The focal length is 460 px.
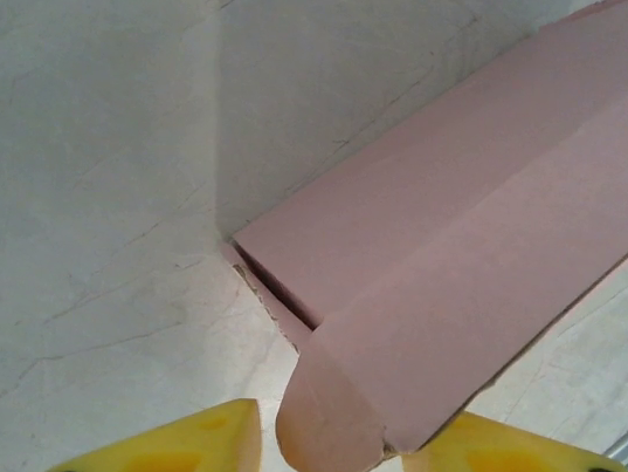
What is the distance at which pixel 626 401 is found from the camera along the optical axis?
289 mm

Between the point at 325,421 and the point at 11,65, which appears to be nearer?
the point at 325,421

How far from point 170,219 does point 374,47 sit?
4.97 inches

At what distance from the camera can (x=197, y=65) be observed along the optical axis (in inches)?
7.94

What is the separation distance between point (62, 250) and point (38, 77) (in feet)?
0.23

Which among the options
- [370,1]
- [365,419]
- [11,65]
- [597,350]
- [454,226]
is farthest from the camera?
[597,350]

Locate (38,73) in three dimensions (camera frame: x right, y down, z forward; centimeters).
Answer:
(-10.9, -6.4, 18.5)

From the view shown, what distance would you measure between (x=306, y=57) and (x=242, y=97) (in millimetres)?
36

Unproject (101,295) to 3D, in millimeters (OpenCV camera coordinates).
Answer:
(-91, 26, 198)

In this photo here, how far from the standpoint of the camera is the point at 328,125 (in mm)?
220

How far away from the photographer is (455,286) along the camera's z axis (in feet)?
0.31

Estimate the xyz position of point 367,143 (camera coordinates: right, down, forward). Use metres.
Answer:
(0.026, -0.045, 0.226)

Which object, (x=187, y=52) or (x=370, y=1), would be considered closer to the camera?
(x=187, y=52)

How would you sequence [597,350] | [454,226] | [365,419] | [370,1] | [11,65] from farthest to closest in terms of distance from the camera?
[597,350] > [370,1] > [11,65] > [454,226] > [365,419]

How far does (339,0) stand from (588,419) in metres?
0.29

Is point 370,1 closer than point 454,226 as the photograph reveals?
No

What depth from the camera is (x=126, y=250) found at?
199mm

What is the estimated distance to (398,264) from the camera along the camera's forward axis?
104 millimetres

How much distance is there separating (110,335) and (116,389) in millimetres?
25

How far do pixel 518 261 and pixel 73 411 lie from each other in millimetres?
193

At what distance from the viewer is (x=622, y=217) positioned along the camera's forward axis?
96 millimetres

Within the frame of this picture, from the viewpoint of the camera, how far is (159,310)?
0.672 ft

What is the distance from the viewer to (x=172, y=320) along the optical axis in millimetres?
207
